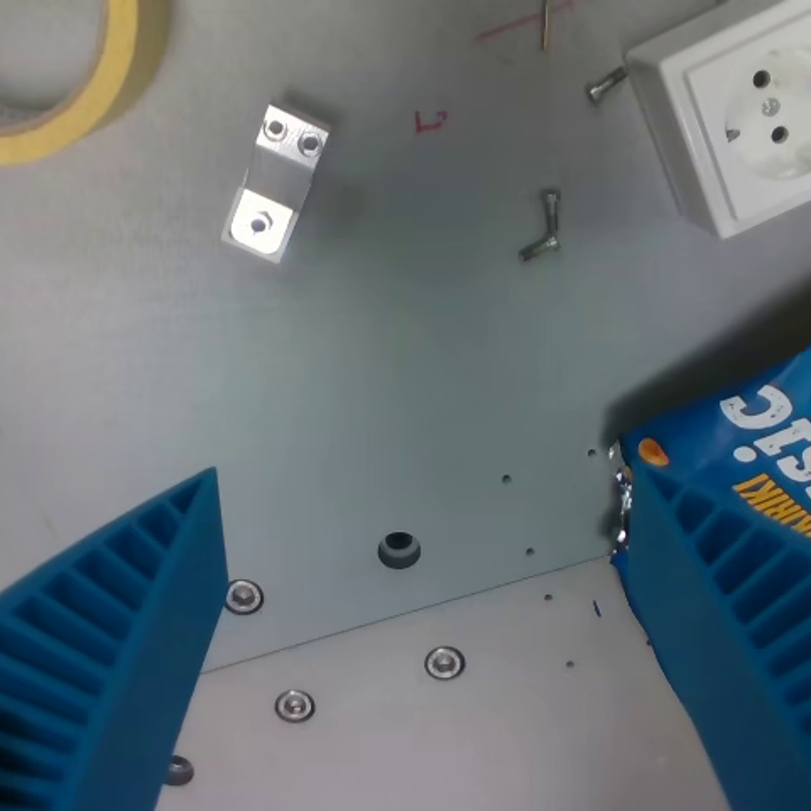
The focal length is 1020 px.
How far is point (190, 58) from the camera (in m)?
0.347
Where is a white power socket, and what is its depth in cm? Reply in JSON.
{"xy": [764, 107], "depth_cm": 33.3}
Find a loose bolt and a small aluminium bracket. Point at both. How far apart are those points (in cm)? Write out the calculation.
Loose bolt: at (551, 213), depth ~ 37.3 cm
Small aluminium bracket: at (277, 181), depth ~ 35.0 cm
Offset in the image plane ~ 9.7 cm
Depth offset = 37.3 - 35.0 = 2.3 cm
Straight-line distance = sqrt(offset in the image plane**2 + depth offset**2) = sqrt(9.7**2 + 2.3**2) = 10.0 cm
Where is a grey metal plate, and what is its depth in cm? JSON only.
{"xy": [379, 389], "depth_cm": 40.1}
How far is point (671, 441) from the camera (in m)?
0.376
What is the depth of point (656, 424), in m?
0.380
